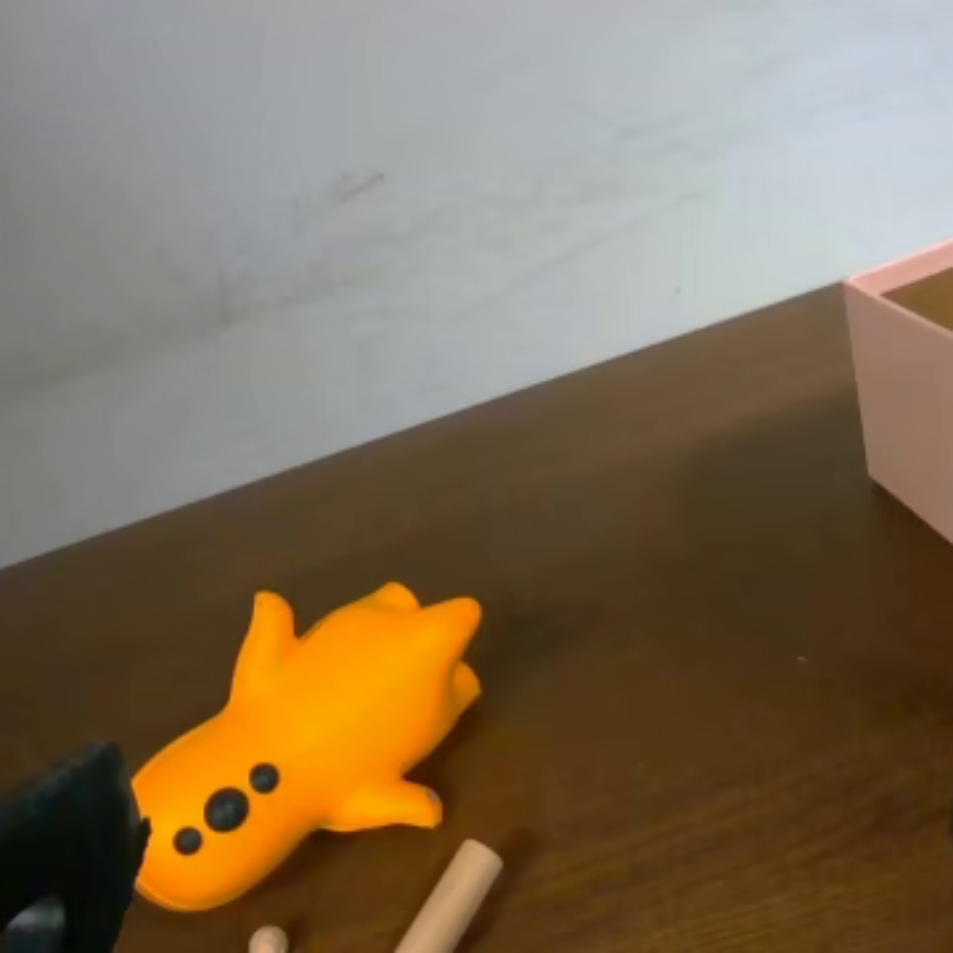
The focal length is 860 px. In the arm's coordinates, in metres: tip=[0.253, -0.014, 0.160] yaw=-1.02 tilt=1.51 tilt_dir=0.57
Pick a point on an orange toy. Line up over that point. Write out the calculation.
Orange toy: pixel (350, 697)
Spot straight below the gripper: below the image
Error right in the image ≈ -0.112 m
Error up in the image ≈ 0.164 m
Image right, in the arm's axes = (cos(yaw), sin(yaw)) = (cos(-1.02), sin(-1.02)) = (0.523, -0.852)
Image up, in the arm's axes = (-sin(yaw), cos(yaw)) = (0.852, 0.523)
Move = error right · image right + error up · image up = -0.112 · (0.523, -0.852) + 0.164 · (0.852, 0.523) = (0.081, 0.181) m
New position = tip + move = (0.253, -0.014) + (0.081, 0.181) = (0.334, 0.167) m
Length of the move = √(0.081² + 0.181²) = 0.198 m
Lined up before the move (within 0.02 m)? 0.198 ≥ 0.02, so no
